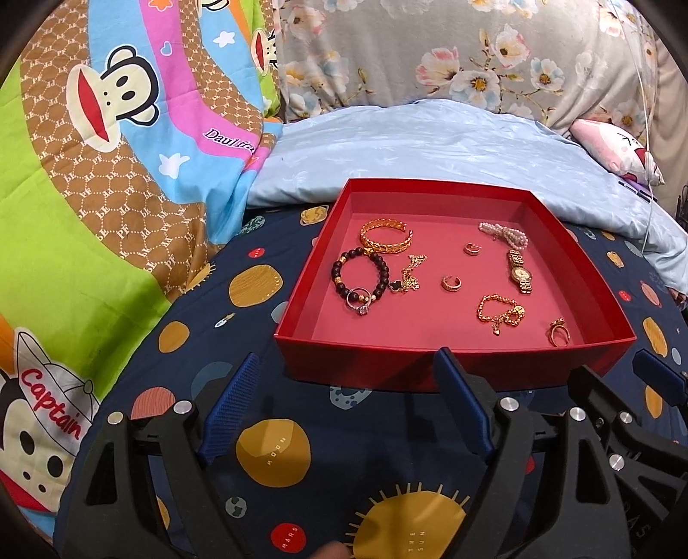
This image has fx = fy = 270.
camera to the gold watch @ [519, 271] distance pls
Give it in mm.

217 millimetres.

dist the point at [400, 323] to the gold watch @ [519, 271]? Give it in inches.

5.3 inches.

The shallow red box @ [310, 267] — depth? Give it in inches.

7.3 inches.

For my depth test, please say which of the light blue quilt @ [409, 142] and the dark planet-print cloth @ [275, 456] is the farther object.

The light blue quilt.

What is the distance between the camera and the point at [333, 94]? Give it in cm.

90.3 centimetres.

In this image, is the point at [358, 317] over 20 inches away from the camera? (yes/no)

No.

